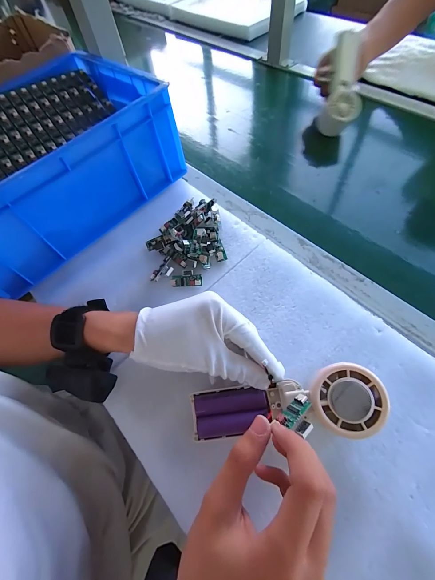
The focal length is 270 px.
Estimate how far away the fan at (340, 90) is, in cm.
48.2
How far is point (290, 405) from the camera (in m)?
0.21
